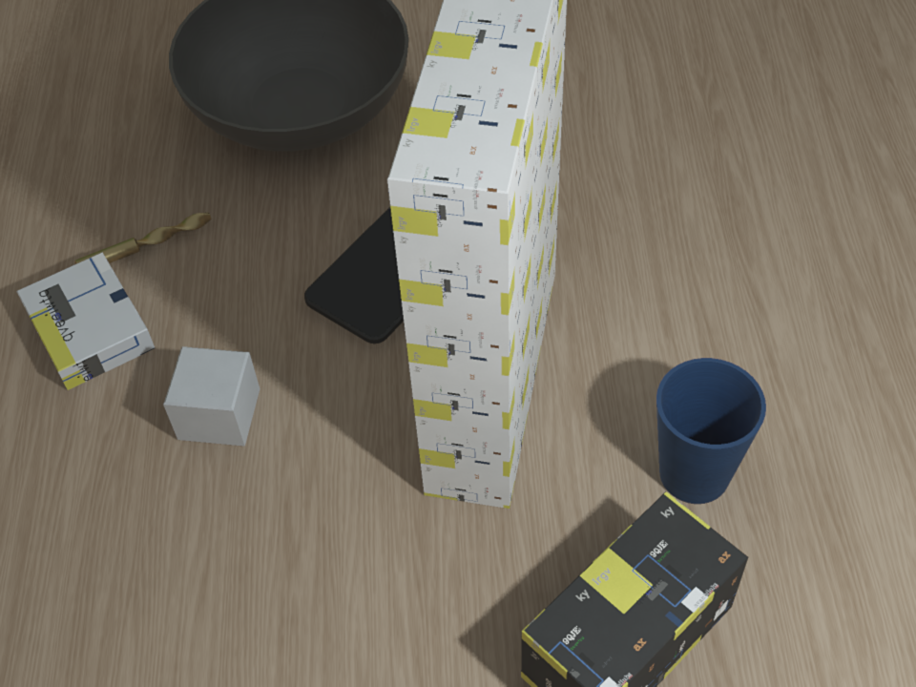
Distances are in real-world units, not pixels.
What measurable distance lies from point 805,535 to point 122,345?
0.50m

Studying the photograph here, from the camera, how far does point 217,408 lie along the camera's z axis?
33.70 inches

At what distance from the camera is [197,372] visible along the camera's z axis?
0.87m

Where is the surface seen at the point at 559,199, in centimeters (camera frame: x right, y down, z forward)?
(8.2, -11.6, 102.0)

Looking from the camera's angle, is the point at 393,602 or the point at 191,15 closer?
the point at 393,602

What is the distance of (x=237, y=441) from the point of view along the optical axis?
34.96 inches

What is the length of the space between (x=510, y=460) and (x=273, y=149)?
358mm

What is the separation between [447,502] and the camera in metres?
0.86

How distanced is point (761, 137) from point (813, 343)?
21.2 centimetres

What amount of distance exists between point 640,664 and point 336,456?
0.28m

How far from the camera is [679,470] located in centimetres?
81.9

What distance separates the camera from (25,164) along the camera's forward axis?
1.06 meters

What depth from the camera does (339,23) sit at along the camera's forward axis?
1118 millimetres

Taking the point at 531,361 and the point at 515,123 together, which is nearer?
the point at 515,123

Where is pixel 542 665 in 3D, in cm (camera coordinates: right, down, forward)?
(5.0, 18.9, 74.0)

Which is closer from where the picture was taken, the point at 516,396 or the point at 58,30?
the point at 516,396

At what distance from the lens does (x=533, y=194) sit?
72.5 centimetres
